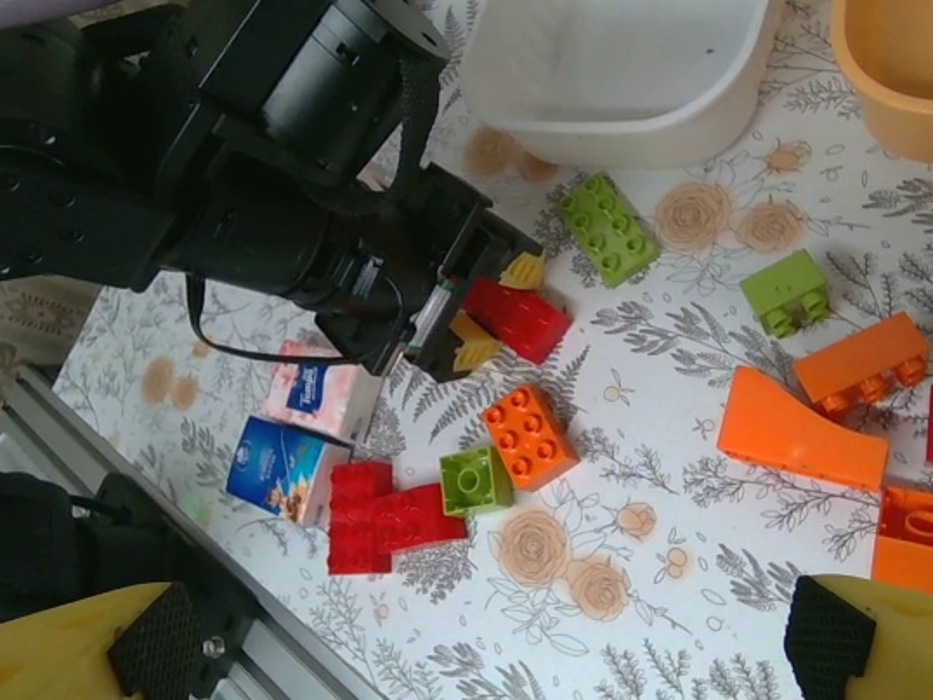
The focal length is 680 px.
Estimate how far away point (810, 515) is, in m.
0.29
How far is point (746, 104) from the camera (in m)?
0.33
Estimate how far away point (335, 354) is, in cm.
43.2
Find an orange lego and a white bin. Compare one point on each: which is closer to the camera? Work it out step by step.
Orange lego: at (536, 453), depth: about 34.3 cm
White bin: at (616, 54), depth: about 41.1 cm
Depths: 34.3 < 41.1
Closer: orange lego
